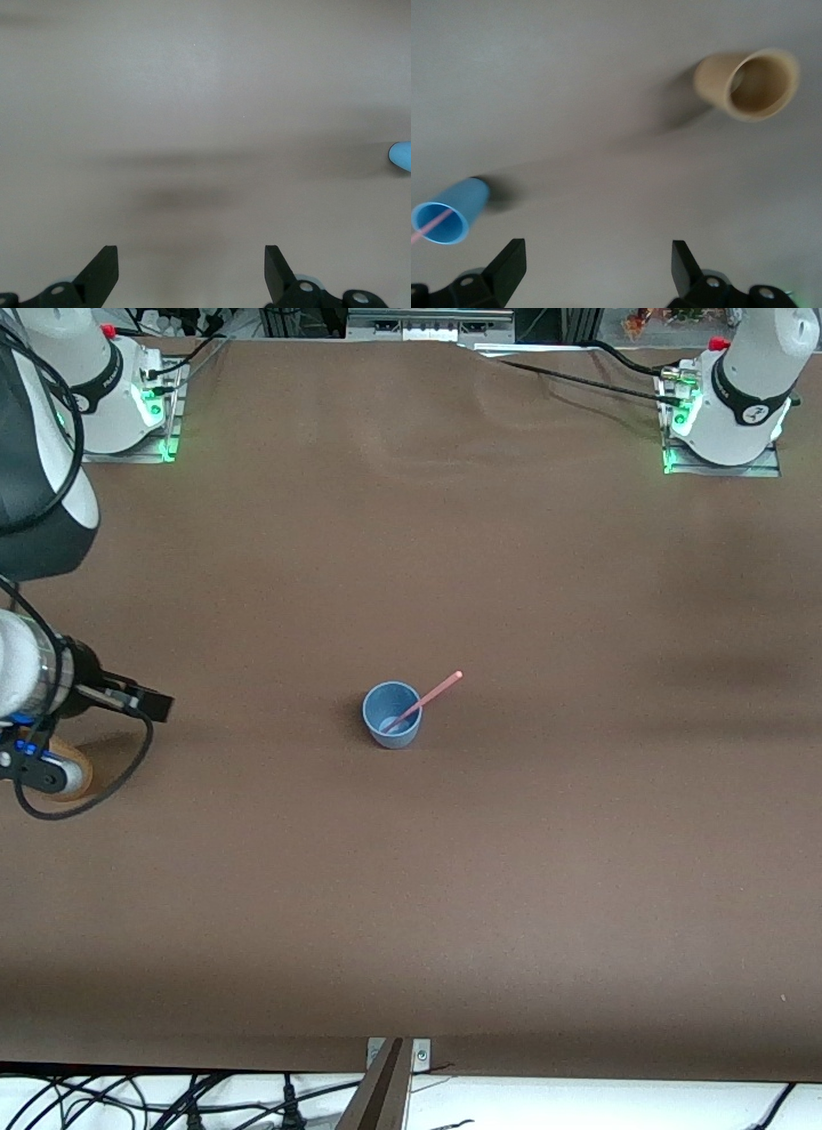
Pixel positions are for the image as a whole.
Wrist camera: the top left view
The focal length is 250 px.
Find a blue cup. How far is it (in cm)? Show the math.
Pixel: (400, 156)
Opposite edges: (399, 142), (399, 167)
Apparent size = 167 − 142 = 25 px
Physical size ≈ 5.8 cm
Distance from the camera = focal length × physical size ÷ apparent size = 250 × 5.8 ÷ 25 = 58.0 cm
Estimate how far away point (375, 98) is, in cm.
54.8
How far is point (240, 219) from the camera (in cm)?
58.7
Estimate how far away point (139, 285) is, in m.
0.604
